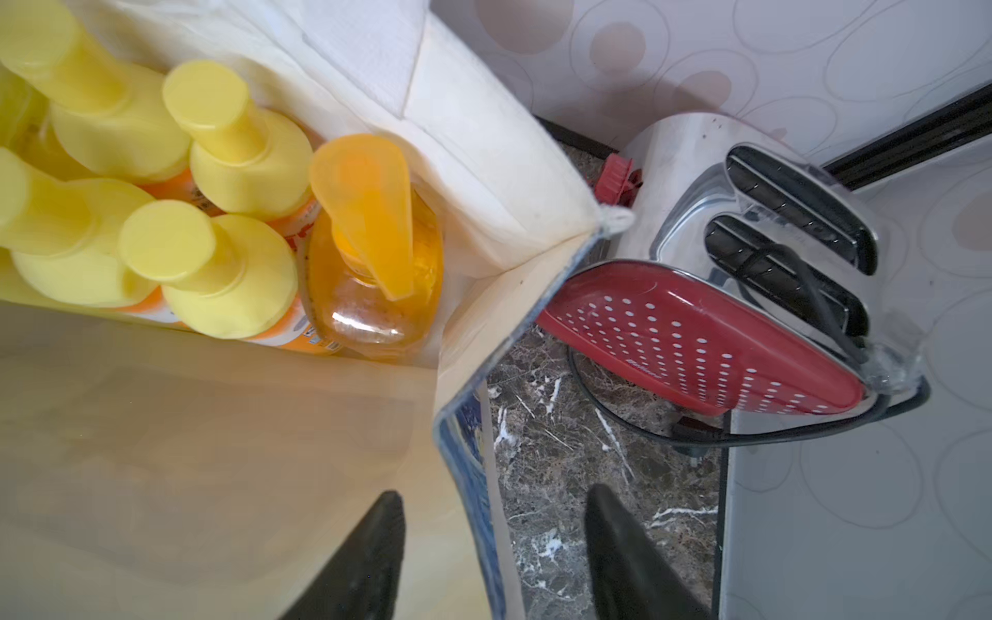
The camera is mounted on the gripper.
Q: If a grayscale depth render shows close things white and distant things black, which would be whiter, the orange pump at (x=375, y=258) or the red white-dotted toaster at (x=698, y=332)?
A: The orange pump.
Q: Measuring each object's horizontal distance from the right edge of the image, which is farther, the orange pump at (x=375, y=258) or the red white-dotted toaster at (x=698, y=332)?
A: The orange pump.
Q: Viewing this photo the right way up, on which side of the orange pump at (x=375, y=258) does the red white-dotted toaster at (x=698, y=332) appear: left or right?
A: Right.
